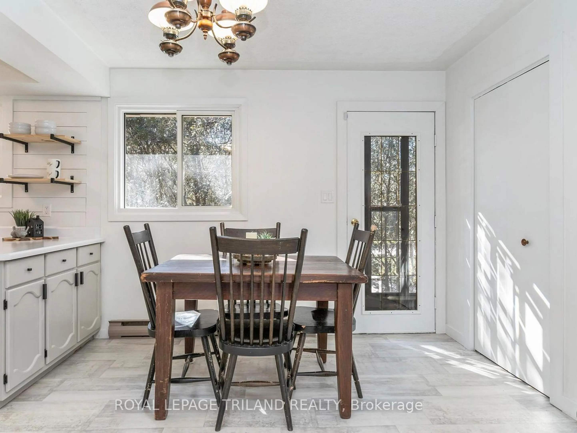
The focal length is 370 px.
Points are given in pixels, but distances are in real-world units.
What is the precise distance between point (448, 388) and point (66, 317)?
8.62ft

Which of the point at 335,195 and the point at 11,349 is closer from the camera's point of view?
the point at 11,349

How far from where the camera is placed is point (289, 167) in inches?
135

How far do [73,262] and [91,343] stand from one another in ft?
2.66

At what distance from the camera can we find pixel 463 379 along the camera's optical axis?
2.51m

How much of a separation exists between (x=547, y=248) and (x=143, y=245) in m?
2.57

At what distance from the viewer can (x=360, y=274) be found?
6.46ft

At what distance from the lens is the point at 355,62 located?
3.27 meters

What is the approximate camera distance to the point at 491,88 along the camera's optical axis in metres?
2.83

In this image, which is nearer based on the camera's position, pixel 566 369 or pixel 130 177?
pixel 566 369

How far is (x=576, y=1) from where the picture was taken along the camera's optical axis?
205 centimetres

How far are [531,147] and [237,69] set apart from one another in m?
2.38

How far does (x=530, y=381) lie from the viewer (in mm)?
2423

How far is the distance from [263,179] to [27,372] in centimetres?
222

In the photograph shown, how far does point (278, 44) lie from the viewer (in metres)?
2.89

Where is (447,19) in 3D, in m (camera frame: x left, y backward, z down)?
(-1.07, -2.60, -1.33)

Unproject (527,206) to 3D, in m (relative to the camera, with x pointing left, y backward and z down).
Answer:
(-1.50, -2.44, -0.07)

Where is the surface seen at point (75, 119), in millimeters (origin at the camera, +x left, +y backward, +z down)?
(1911, -3243, -864)

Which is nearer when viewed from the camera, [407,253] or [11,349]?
[11,349]

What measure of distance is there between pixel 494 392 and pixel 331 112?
8.07 feet

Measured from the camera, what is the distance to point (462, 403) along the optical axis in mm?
2190
